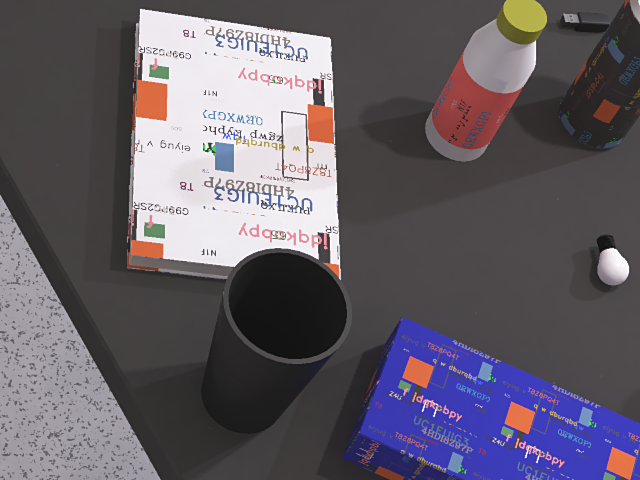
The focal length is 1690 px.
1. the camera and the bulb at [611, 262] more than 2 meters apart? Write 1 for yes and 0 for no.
0
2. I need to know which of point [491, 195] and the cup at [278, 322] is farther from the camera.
point [491, 195]
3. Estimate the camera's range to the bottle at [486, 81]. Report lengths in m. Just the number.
1.116
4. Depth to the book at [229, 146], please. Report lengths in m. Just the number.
1.120
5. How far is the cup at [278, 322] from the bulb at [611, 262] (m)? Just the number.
0.260
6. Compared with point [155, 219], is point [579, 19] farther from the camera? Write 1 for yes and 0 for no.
1
